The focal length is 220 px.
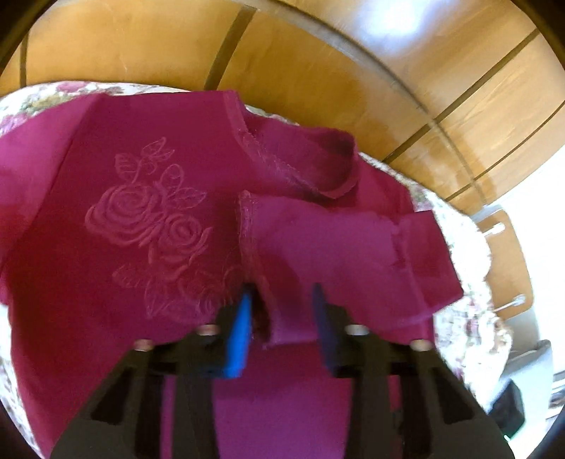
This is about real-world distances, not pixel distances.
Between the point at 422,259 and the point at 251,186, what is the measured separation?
0.680 feet

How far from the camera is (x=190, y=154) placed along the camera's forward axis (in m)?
0.141

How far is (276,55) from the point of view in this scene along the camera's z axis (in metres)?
0.212

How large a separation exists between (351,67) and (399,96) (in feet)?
0.356

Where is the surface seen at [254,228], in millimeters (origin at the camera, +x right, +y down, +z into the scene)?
(-18, -4, 131)

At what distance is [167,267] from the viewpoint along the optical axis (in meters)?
0.110

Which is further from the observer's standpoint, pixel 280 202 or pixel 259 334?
pixel 280 202

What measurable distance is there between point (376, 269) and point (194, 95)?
0.772 ft

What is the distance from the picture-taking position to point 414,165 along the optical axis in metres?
0.444

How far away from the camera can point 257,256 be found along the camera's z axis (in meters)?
0.126

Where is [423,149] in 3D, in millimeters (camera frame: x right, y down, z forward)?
(319, -196, 391)

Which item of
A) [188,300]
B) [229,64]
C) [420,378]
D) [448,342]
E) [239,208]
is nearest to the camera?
[420,378]

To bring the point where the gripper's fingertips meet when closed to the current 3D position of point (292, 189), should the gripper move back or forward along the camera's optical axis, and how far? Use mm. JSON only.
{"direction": "forward", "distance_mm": 43}

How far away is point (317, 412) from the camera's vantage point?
0.114m

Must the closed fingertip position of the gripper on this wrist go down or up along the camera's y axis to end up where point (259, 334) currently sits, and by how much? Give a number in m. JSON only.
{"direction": "down", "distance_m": 0.022}

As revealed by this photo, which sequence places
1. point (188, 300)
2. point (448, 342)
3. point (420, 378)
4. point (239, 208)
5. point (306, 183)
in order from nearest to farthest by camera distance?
point (420, 378) → point (188, 300) → point (239, 208) → point (306, 183) → point (448, 342)

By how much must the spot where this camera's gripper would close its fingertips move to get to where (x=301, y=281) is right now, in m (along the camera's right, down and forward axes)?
(0.011, -0.005, 0.004)

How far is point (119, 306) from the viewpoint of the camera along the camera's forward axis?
8.9cm

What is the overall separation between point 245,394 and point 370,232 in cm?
16.3

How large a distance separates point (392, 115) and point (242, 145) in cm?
31.0

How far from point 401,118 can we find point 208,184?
37.3 centimetres

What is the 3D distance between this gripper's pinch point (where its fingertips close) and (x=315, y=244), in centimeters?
4.1

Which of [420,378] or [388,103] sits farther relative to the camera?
[388,103]

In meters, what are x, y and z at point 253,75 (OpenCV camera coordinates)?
(-0.040, -0.218, 0.237)

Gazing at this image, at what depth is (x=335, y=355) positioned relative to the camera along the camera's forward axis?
6.7 centimetres

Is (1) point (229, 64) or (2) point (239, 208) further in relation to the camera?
(1) point (229, 64)

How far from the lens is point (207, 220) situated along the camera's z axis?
0.131m
